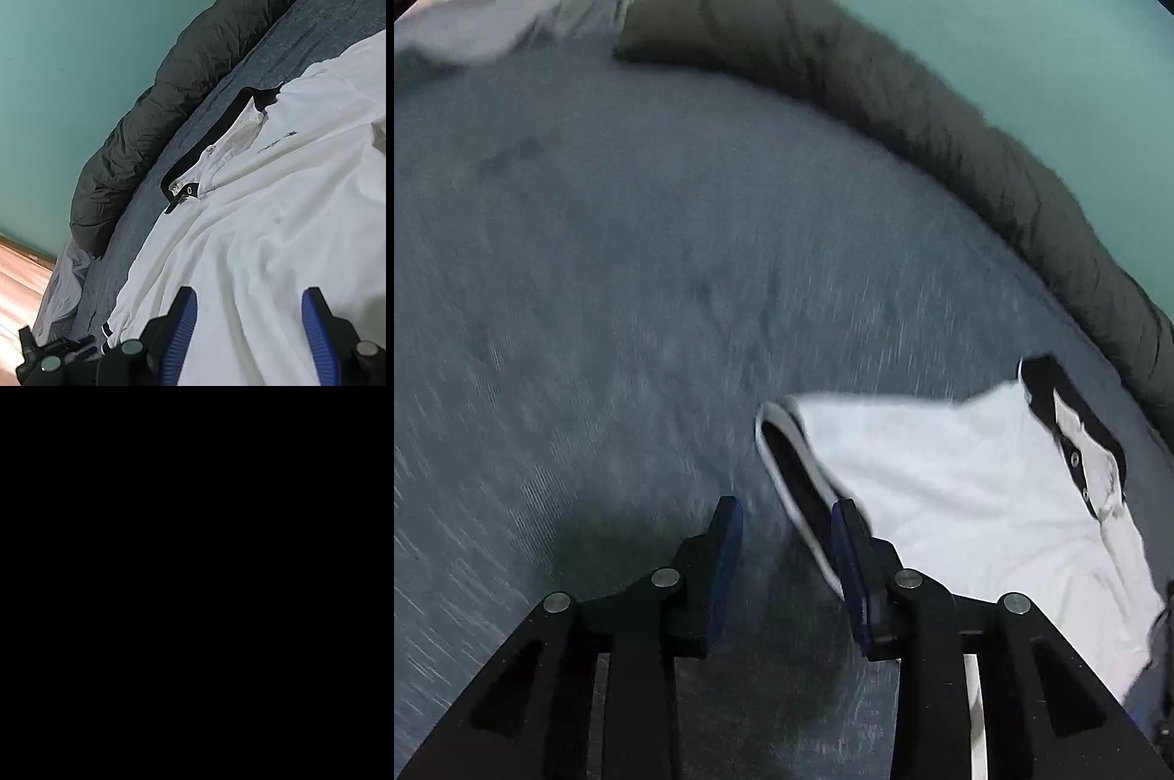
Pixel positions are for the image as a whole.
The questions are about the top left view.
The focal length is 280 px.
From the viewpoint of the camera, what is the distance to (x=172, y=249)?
40.8 cm

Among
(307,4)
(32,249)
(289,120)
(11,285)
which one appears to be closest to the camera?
(289,120)

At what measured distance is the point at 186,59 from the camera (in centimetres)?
78.6

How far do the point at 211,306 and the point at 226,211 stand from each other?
0.11 meters

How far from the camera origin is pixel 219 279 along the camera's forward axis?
253mm

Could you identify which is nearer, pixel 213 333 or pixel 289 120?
pixel 213 333

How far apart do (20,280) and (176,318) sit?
7.345 ft

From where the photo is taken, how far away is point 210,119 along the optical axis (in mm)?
640

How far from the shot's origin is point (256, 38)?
66.5cm

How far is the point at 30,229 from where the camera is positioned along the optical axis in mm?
1884

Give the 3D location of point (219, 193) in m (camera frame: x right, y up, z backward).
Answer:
(0.033, -0.001, -0.344)

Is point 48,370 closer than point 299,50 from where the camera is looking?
Yes

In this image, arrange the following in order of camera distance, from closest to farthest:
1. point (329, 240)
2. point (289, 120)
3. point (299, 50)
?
point (329, 240), point (289, 120), point (299, 50)

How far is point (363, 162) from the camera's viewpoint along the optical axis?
0.16 meters

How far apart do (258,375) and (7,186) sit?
6.605 ft

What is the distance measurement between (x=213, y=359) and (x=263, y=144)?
233 mm

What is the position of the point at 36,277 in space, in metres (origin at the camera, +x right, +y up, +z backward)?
(-1.254, -0.601, -1.884)

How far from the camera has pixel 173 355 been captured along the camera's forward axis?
0.279 ft

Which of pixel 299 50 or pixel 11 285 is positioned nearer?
pixel 299 50

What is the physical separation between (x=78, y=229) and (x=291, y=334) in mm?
1117

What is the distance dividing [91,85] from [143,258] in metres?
1.01

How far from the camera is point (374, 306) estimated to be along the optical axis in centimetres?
11.6

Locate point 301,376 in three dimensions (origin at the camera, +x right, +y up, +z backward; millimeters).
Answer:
(60, -108, -131)
